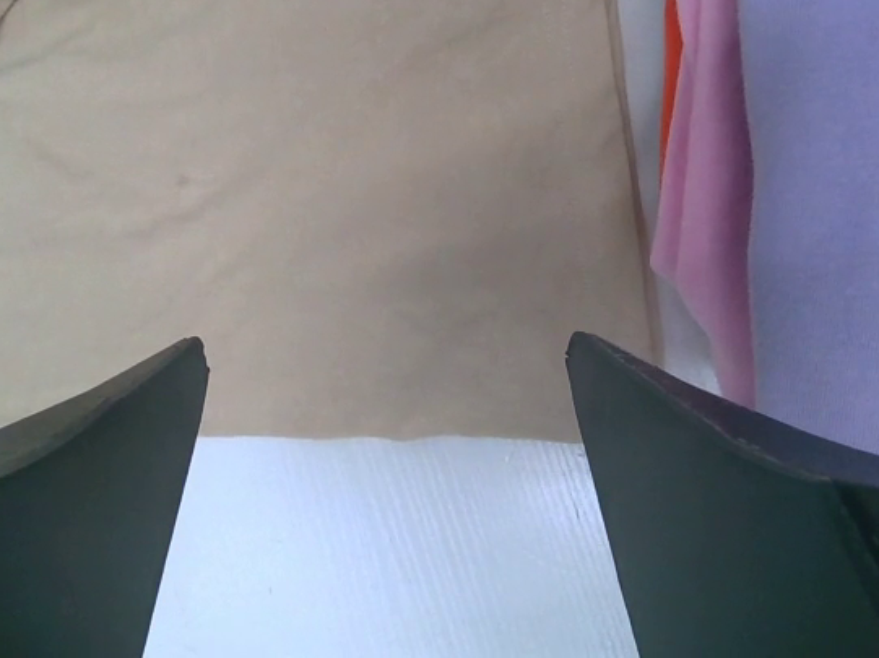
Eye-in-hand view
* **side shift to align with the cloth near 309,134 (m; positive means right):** -0.034
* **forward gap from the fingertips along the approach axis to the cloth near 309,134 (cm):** 13.9
